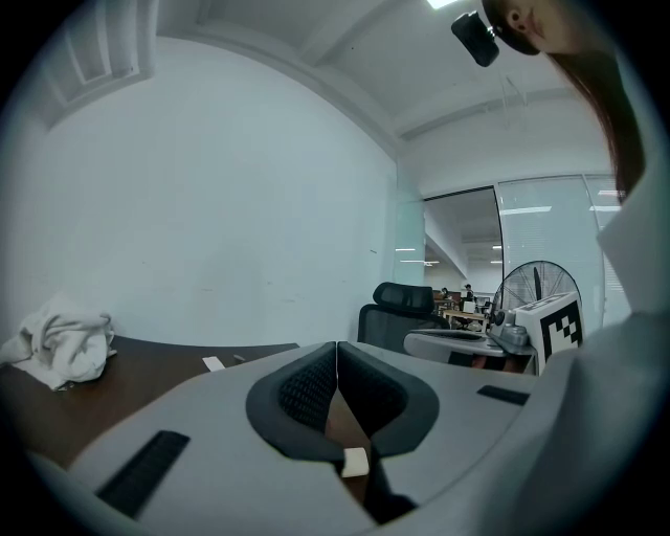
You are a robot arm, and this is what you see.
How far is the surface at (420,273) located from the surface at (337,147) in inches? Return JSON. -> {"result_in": 67.6}
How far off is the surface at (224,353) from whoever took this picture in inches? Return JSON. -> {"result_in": 22.2}
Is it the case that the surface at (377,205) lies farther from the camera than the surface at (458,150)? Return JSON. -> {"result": false}
